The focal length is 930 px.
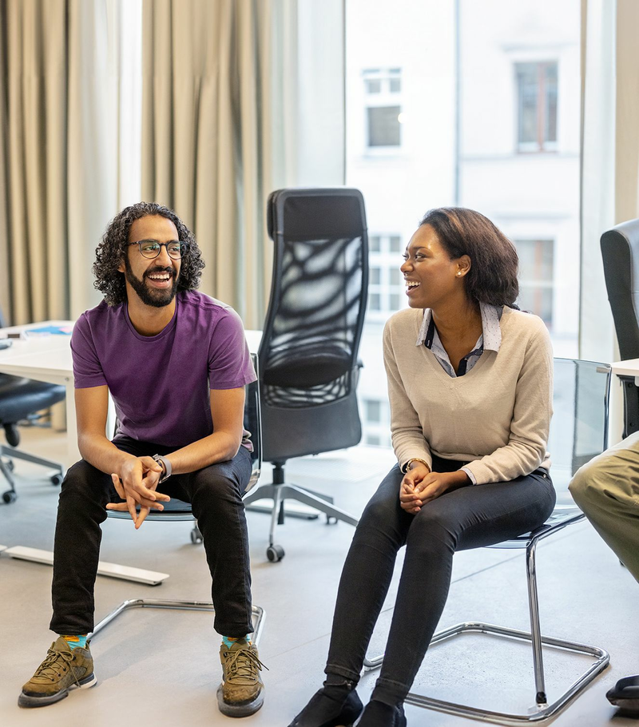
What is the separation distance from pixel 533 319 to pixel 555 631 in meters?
0.84

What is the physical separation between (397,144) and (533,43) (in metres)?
0.70

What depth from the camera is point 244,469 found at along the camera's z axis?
2236 mm

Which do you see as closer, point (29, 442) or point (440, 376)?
point (440, 376)

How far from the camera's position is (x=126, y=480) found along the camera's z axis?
6.65 feet

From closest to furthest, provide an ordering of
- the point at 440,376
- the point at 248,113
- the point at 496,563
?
1. the point at 440,376
2. the point at 496,563
3. the point at 248,113

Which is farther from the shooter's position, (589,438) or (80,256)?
(80,256)

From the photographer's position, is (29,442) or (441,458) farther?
(29,442)

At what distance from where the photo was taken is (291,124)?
391 cm

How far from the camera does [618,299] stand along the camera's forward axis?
2.54 meters

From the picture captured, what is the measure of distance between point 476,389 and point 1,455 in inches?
97.6

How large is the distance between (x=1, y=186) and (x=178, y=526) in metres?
2.32

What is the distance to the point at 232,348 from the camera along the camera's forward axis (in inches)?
87.3

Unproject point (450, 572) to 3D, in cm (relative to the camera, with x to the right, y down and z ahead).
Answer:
(25, 41, 180)

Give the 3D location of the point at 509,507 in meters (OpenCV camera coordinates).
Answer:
(0.39, 0.30, 1.92)

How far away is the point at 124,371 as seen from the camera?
2.25 meters

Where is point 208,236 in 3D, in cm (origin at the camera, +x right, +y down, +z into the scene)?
(-49, -56, 411)

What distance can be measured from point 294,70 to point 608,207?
142 cm

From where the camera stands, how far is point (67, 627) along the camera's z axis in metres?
2.02

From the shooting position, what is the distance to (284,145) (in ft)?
13.0

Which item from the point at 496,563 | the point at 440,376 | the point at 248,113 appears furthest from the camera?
the point at 248,113

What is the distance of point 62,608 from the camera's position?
6.64 feet

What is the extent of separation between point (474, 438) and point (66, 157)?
3.15 metres
